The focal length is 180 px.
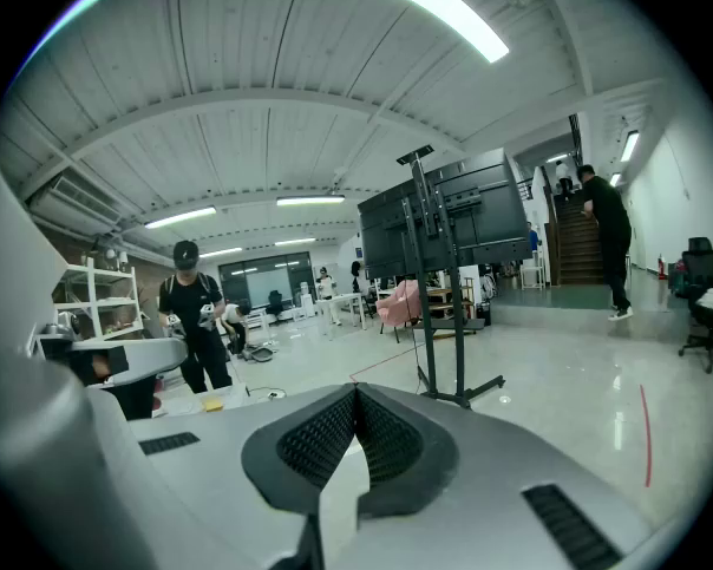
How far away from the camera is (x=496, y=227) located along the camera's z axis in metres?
0.834

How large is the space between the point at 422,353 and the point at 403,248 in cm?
145.0

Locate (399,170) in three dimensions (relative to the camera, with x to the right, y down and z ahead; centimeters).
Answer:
(77.7, -212.8, 295.9)

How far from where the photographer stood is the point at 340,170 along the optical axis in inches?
91.22

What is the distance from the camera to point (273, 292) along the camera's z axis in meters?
5.052

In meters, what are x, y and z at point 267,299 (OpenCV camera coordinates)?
(-2.677, 0.403, 5.041)

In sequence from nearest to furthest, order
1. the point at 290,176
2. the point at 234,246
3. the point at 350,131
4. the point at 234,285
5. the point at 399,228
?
the point at 399,228, the point at 350,131, the point at 290,176, the point at 234,246, the point at 234,285

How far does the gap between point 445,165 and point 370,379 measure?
1953mm

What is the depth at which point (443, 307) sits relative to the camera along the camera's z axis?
2366 millimetres

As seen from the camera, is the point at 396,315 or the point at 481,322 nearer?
the point at 481,322

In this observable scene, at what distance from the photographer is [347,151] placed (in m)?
2.253

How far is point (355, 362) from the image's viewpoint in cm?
213.6

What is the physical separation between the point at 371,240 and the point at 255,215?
133.90 inches

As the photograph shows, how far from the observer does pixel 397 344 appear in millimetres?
2496

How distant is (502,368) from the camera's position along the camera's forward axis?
4.137 ft

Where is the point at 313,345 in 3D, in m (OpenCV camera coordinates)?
(-0.792, 1.094, 3.101)

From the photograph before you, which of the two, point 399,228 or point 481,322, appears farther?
point 399,228

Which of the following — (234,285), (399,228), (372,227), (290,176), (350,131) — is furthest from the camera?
(234,285)

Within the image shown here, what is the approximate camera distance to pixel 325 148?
6.896ft

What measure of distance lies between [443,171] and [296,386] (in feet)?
7.757

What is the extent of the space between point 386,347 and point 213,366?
2099mm

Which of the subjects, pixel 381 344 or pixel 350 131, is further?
pixel 381 344

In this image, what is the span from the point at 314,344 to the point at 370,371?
161.4 cm
